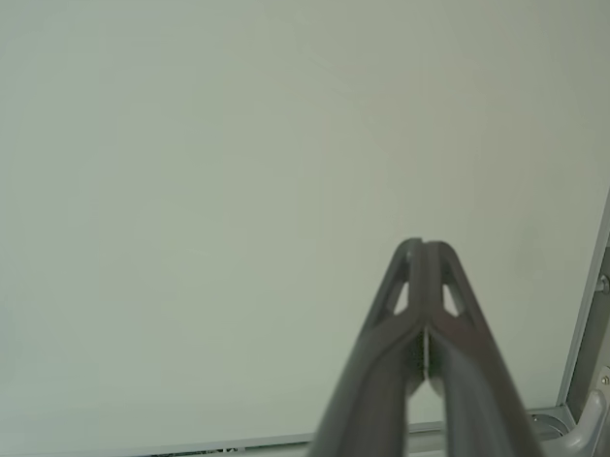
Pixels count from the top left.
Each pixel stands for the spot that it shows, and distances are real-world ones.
Q: Based on this photo, what's the distance between point <392, 179> and point <519, 79>?
A: approximately 0.223 meters
Q: Along the viewing direction, how far away is point <187, 356>?
A: approximately 0.840 meters
Q: Determine the distance from point <56, 216> to point <216, 34>.
A: approximately 0.338 meters
Q: What depth does the camera see point <266, 23> at?
A: approximately 0.598 meters
Q: What's nearer the camera in this picture, point <56, 216> or point <216, 34>?
A: point <216, 34>
